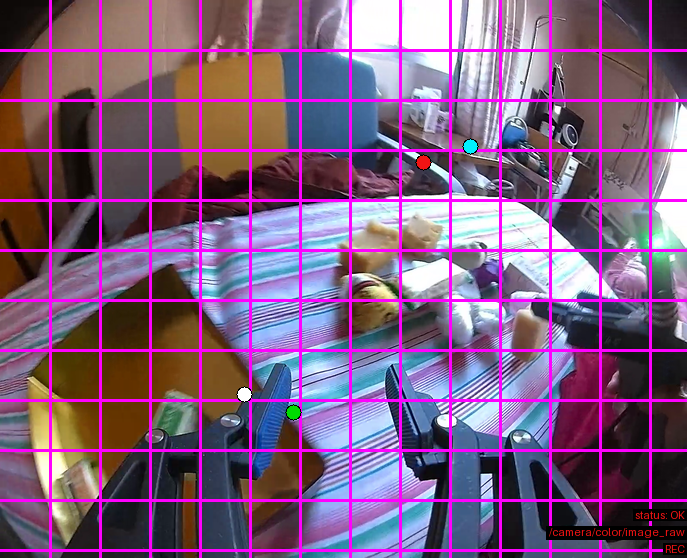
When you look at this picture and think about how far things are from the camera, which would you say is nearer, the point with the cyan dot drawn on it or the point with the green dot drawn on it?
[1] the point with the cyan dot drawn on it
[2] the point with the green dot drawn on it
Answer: [2]
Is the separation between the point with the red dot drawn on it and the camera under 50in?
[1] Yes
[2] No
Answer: [1]
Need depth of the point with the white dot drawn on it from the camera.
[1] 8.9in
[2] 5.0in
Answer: [1]
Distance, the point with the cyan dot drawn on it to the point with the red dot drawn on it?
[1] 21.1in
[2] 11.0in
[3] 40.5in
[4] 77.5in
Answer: [1]
